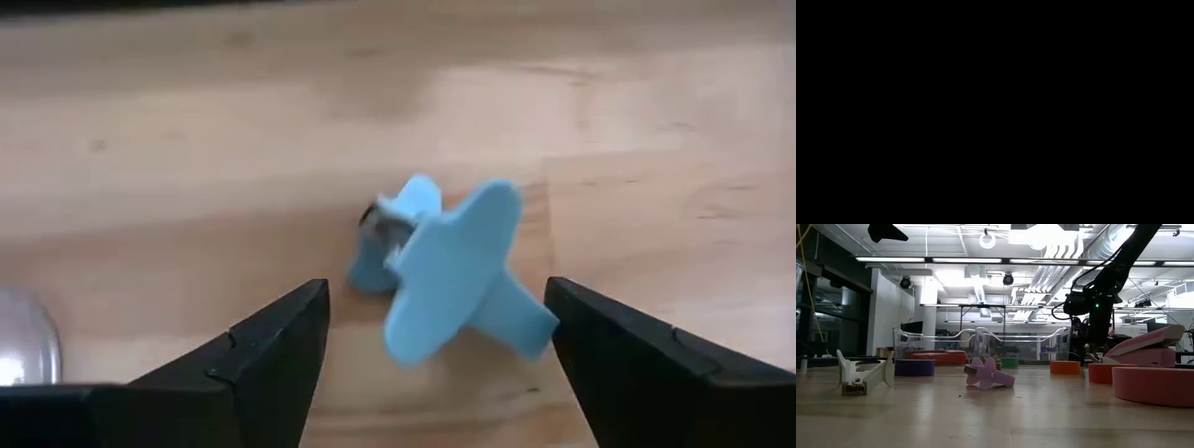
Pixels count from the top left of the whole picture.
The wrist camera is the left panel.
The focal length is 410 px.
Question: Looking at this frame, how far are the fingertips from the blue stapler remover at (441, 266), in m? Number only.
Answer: 0.025

